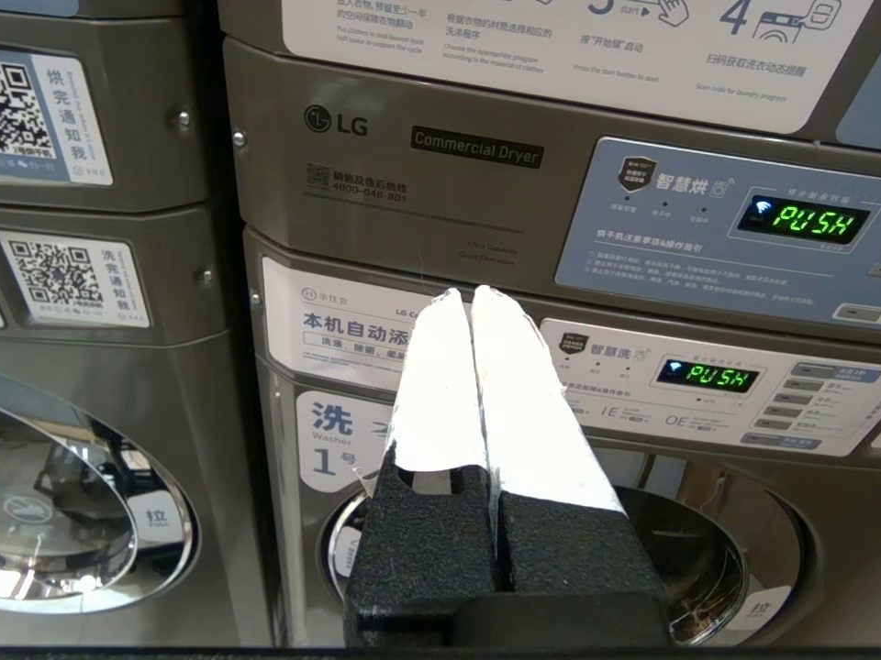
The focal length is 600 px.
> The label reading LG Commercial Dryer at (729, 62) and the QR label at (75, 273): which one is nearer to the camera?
the label reading LG Commercial Dryer
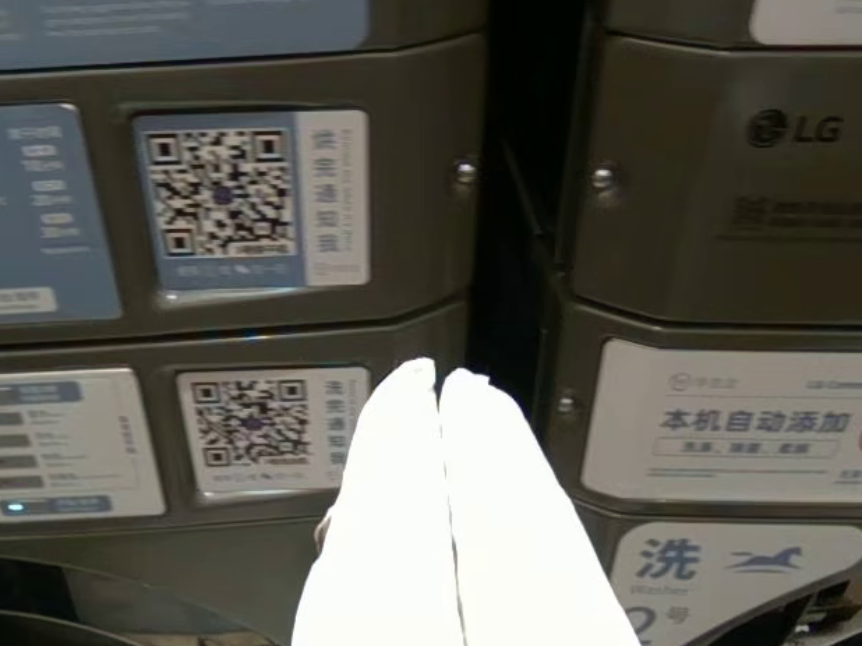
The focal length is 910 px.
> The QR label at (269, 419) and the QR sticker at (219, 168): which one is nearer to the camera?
the QR sticker
